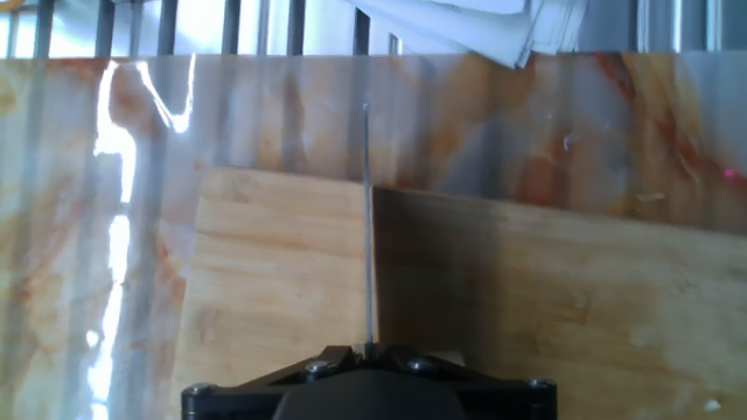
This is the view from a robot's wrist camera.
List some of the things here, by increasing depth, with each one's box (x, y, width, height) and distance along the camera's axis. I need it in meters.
- wooden cutting board: [173, 169, 574, 250], 0.278 m
- white paper: [349, 0, 182, 66], 0.303 m

